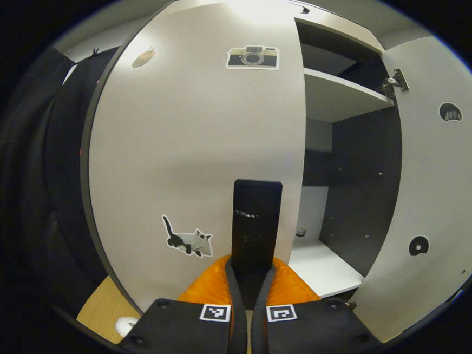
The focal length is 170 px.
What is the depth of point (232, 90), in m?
0.138
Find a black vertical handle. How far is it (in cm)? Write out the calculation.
Location: (256, 226)
Edge pixels: (231, 243), (275, 246)
Apparent size = sqrt((275 - 231)**2 + (246 - 243)**2) = 44 px
Actual size ~ 3.1 cm
Depth = focal length * actual size / apparent size = 170 * 3.1 / 44 = 12.0 cm
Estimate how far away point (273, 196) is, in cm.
11.4
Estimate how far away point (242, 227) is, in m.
0.115
